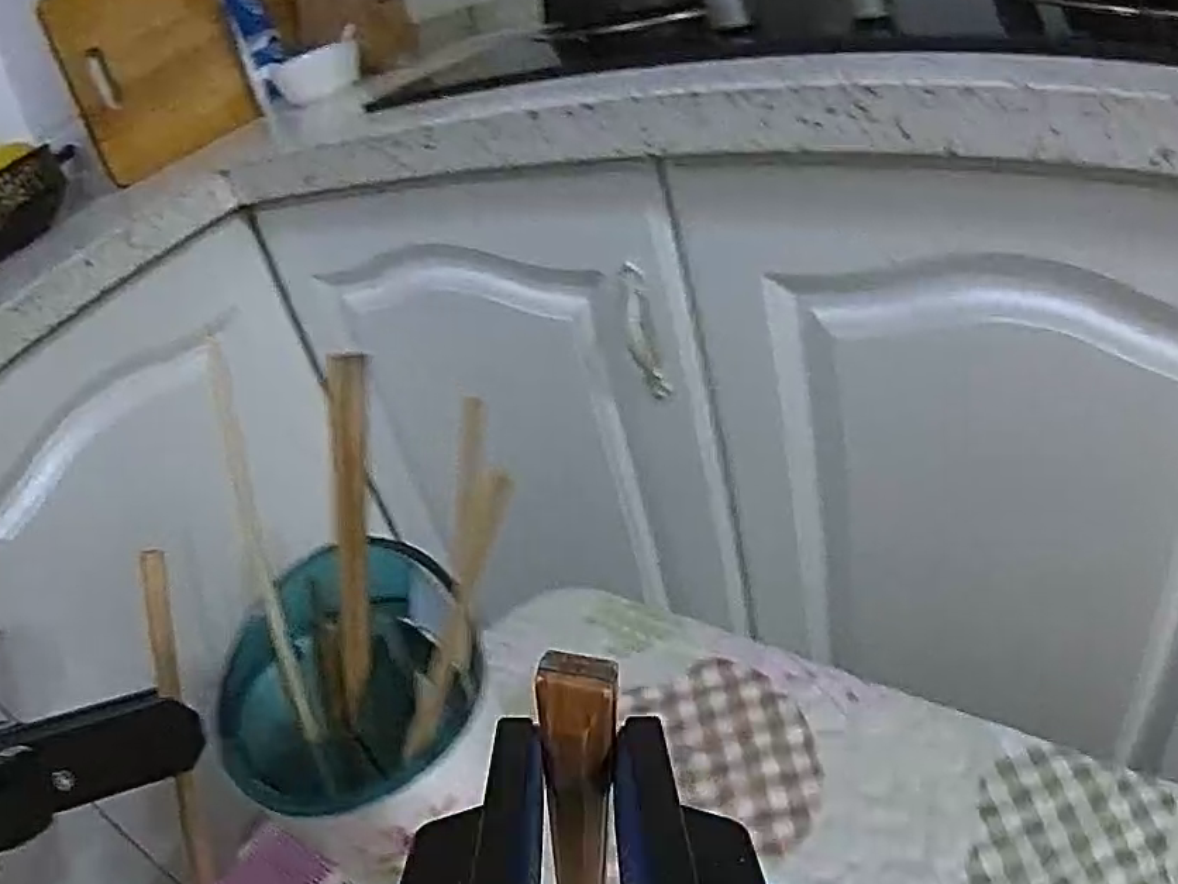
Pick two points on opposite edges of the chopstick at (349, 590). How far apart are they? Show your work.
True size ≈ 16.6 cm
Endpoints: (346, 354), (352, 729)
Apparent size = √((352 − 346)² + (729 − 354)²) = 375 px
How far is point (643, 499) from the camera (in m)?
0.730
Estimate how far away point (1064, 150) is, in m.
0.342
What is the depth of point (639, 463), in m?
0.703
